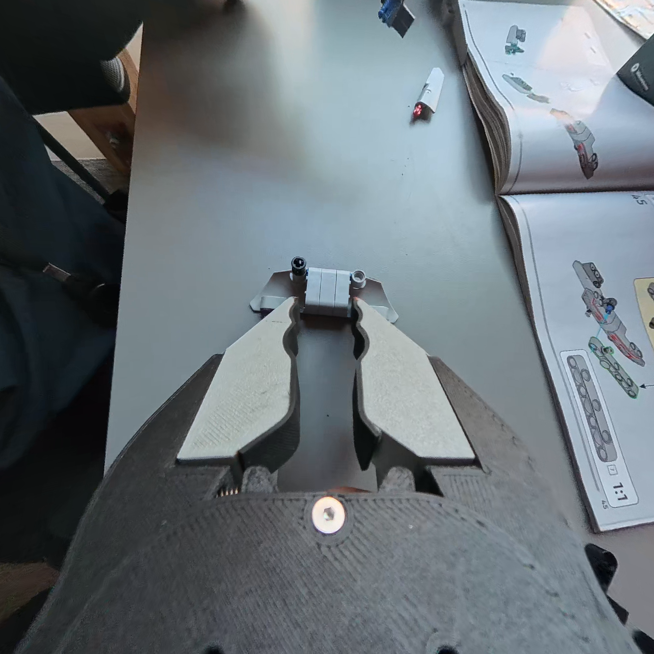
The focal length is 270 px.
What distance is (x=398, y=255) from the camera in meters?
0.169

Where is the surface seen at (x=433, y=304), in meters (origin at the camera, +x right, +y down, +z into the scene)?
(0.063, -0.013, 0.163)

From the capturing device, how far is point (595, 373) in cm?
15.6

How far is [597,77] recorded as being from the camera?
21.4cm

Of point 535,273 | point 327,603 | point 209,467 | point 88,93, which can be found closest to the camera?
point 327,603

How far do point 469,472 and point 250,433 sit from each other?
0.168 feet

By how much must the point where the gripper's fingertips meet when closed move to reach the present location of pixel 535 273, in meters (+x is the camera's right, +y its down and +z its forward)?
(0.126, -0.018, 0.013)

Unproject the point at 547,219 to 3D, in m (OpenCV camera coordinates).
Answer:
(0.138, -0.067, 0.172)

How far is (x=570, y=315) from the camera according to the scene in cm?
16.3

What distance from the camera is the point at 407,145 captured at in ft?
0.628

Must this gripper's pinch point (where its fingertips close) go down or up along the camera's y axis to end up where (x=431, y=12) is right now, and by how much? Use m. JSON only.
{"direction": "up", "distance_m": 0.247}

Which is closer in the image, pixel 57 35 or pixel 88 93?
pixel 57 35

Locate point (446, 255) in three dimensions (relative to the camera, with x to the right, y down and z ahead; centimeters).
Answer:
(7.5, -4.4, 17.1)

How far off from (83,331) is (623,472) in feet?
1.187

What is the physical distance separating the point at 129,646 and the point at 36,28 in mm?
362

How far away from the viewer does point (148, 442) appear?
0.066m

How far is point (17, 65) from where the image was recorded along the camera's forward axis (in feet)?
0.737

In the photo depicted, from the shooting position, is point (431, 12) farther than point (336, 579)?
Yes

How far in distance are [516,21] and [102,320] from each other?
42.2 cm

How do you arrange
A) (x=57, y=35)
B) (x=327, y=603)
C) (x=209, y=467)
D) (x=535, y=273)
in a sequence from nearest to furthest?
(x=327, y=603)
(x=209, y=467)
(x=535, y=273)
(x=57, y=35)

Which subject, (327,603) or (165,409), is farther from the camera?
(165,409)

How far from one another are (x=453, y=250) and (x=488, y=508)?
0.500 feet

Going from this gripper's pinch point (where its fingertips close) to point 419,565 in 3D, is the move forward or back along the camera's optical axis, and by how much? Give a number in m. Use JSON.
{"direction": "back", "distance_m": 0.109}

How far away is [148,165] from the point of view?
0.568ft

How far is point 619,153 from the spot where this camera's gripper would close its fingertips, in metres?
0.211

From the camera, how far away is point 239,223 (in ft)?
0.550

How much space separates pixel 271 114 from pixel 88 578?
0.238 metres
